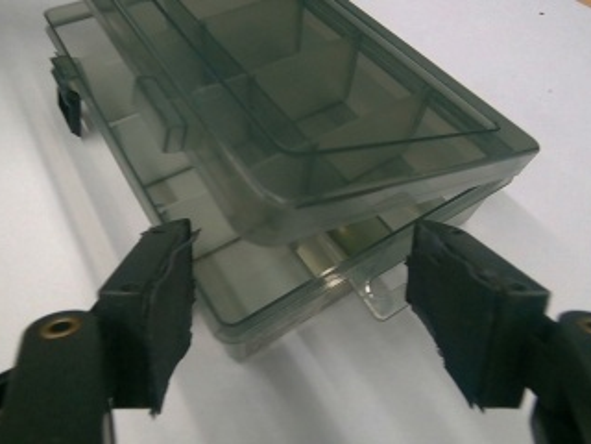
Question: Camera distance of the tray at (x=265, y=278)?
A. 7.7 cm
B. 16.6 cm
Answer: B

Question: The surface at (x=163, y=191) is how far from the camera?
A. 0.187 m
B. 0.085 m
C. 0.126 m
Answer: A

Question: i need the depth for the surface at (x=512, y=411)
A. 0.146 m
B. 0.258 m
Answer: A

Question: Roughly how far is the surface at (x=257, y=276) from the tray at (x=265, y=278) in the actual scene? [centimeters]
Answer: 0.3 cm.

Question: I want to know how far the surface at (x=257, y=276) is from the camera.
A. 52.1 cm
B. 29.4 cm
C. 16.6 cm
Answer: C

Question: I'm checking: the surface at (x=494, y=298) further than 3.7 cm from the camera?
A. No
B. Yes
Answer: B

